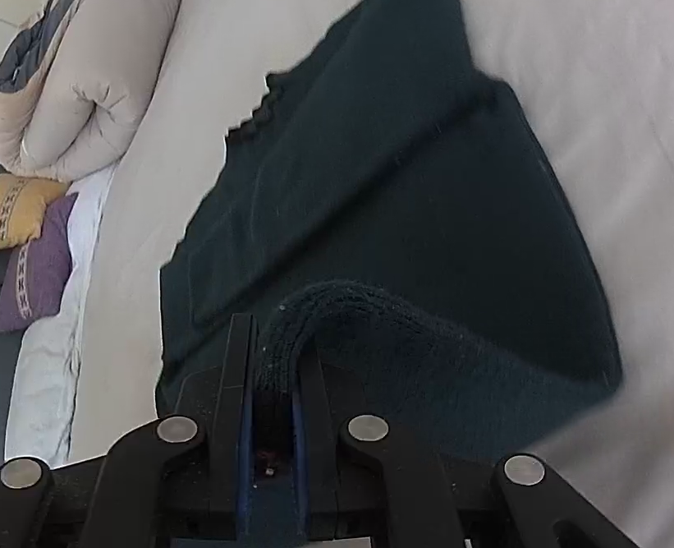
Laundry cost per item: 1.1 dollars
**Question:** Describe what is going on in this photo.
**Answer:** A black gripper is holding the edge of a dark piece of fabric that lies on a pale sheet. Off to the left are a rolled-up light blanket and a couple of cushions, one yellow and one purple.

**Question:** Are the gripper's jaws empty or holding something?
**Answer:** Holding something

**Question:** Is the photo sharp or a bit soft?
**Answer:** A bit soft

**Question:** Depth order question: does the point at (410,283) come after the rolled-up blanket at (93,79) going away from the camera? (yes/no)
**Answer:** no

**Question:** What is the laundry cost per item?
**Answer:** The laundry cost is 1.1 dollars per item.

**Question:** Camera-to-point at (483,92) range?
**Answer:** approx. 0.276 meters

